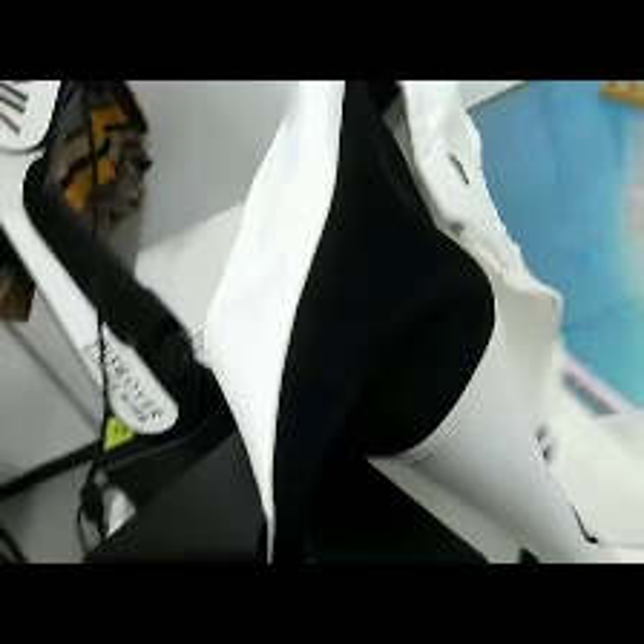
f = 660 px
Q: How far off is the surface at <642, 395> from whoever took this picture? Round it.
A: 21 in
